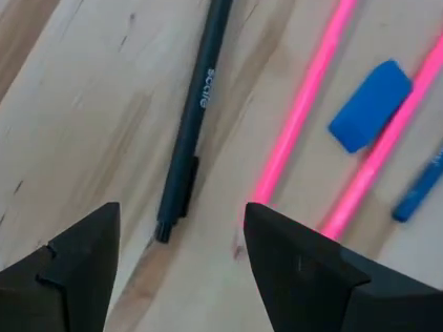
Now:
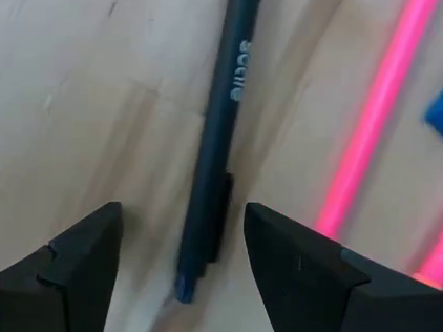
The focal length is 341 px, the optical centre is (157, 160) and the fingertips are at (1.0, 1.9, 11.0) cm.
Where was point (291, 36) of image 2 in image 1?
[241, 67]
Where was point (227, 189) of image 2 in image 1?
[194, 167]
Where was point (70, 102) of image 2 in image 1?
[91, 101]
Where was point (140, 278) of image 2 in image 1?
[132, 227]
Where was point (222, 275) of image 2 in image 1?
[189, 225]
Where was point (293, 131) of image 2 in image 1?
[240, 132]
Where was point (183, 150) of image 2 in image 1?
[165, 141]
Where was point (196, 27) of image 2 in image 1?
[179, 57]
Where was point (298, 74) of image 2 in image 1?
[245, 93]
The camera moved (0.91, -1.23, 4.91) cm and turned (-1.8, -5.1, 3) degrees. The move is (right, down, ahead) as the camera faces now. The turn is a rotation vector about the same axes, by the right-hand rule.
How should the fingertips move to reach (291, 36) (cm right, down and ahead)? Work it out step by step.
Same point in image 1: (241, 67)
Lens distortion: small
Corrected for the turn = (241, 67) rotated by (1.8, 5.1, -3) degrees = (269, 48)
Disparity in x = 269 - 291 = -22 px
Pixels from centre = 269 - 157 = 112 px
Depth = (focal length · move right - pixels from centre · move ahead) / disparity = (341 · 0.91 - 112 · 4.91) / (-22) = (310.31 - 549.92) / (-22) = -239.61 / (-22) = 10.9 cm
Right of the camera = (x - centre x) · depth / focal length = (291 - 157) · 10.9 / 341 = 4.3 cm
Down from the camera = (y - centre y) · depth / focal length = (36 - 160) · 10.9 / 341 = -4.0 cm
From the fingertips = (right, down, depth) - fingertips = (4.3, -4.0, 10.9) - (1.0, 1.9, 11.0) = (3.3, -5.9, -0.1) cm
Between the fingers? no
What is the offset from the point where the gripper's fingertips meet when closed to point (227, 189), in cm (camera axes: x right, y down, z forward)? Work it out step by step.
Same point in image 1: (194, 167)
Lens distortion: small
Corrected for the turn = (194, 167) rotated by (1.8, 5.1, -3) degrees = (225, 154)
Disparity in y = 154 - 189 = -35 px
Pixels from centre = 154 - 160 = -6 px
Depth = (focal length · move down - pixels from centre · move ahead) / disparity = (341 · (-1.23) - (-6) · 4.91) / (-35) = (-419.43 - (-29.46)) / (-35) = -389.97 / (-35) = 11.1 cm
Right of the camera = (x - centre x) · depth / focal length = (227 - 157) · 11.1 / 341 = 2.3 cm
Down from the camera = (y - centre y) · depth / focal length = (189 - 160) · 11.1 / 341 = 0.9 cm
From the fingertips = (right, down, depth) - fingertips = (2.3, 0.9, 11.1) - (1.0, 1.9, 11.0) = (1.3, -1.0, 0.1) cm
Between the fingers? yes
